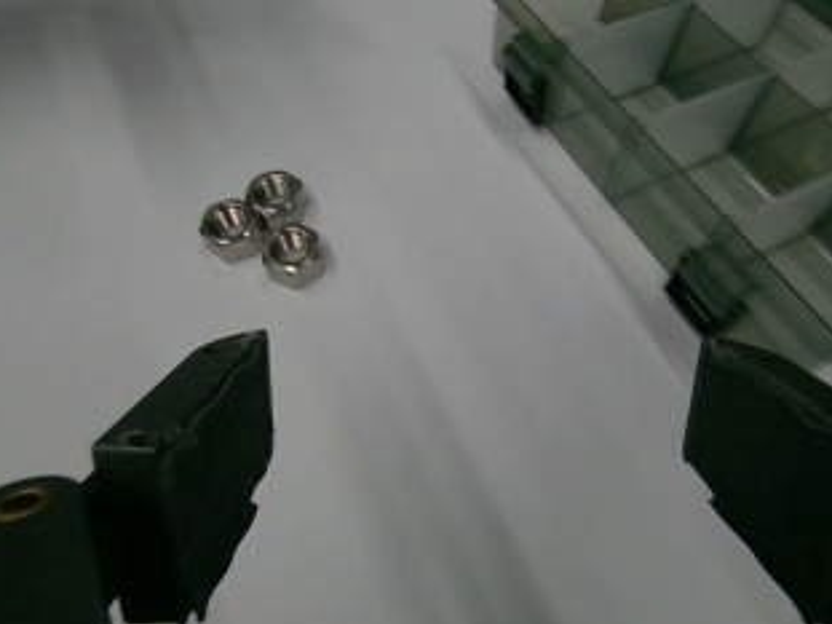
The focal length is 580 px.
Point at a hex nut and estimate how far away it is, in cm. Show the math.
Pixel: (274, 194)
Edge pixels: (247, 200), (303, 200)
Size in pixels = 303 - 247 = 56 px
Actual size: about 2.2 cm
Distance from the camera = focal length * actual size / size in pixels = 580 * 2.2 / 56 = 22.8 cm
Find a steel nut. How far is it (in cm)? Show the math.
Pixel: (290, 258)
Edge pixels: (292, 226), (292, 287)
Size in pixels = 287 - 226 = 61 px
Actual size: about 2.4 cm
Distance from the camera = focal length * actual size / size in pixels = 580 * 2.4 / 61 = 22.8 cm
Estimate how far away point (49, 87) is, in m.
0.277
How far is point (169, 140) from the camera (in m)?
0.259
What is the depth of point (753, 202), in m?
0.235
